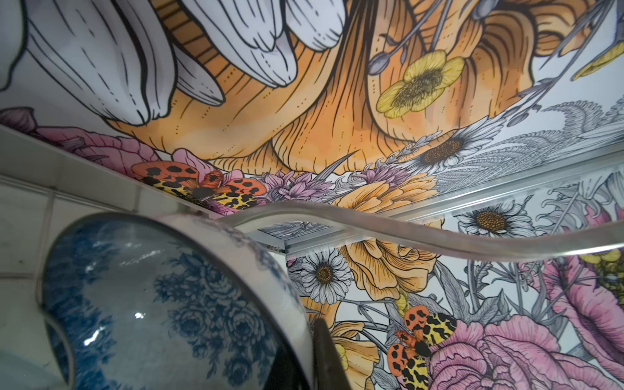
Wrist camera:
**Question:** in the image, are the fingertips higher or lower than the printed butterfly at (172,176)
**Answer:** Lower.

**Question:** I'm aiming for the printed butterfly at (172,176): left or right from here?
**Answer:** Left.

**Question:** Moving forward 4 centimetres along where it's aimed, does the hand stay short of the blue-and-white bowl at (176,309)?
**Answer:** No.

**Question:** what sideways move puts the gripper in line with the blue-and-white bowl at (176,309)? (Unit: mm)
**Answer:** 69 millimetres left.

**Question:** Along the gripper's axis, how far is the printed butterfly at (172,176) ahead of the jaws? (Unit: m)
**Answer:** 0.15 metres.

